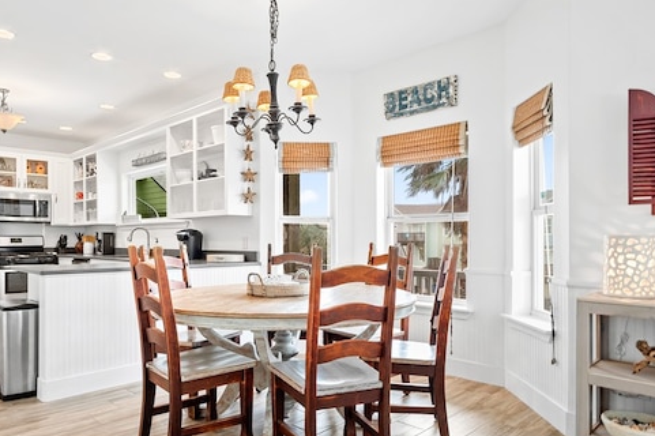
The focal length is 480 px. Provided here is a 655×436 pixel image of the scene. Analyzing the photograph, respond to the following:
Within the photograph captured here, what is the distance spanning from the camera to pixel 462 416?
9.73 ft

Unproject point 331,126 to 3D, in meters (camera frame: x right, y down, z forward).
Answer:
(0.03, -0.85, 4.52)

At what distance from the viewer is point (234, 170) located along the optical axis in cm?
440

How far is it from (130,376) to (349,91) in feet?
10.3

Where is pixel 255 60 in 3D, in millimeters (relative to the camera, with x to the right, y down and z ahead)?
(-643, -1386, 4263)

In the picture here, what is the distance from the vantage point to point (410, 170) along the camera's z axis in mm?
4327

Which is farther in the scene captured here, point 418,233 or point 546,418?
point 418,233

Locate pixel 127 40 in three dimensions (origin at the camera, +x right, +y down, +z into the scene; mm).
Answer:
(-1570, -1389, 3727)

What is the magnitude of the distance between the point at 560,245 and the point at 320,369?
63.4 inches

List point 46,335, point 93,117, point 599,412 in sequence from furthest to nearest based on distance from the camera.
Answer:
point 93,117
point 46,335
point 599,412

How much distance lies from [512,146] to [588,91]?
33.4 inches

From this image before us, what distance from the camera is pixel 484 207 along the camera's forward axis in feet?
12.4

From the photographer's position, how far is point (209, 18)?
11.3 feet

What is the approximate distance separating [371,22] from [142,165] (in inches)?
142

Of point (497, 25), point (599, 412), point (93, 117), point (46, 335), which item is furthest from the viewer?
point (93, 117)

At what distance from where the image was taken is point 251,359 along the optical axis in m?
2.39

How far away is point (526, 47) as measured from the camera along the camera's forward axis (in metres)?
3.34

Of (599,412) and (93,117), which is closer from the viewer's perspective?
(599,412)

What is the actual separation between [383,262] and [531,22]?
184 centimetres

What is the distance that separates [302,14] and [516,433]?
3006mm

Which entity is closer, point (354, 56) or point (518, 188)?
point (518, 188)

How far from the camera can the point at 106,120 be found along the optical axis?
617cm

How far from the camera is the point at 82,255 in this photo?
21.5 feet
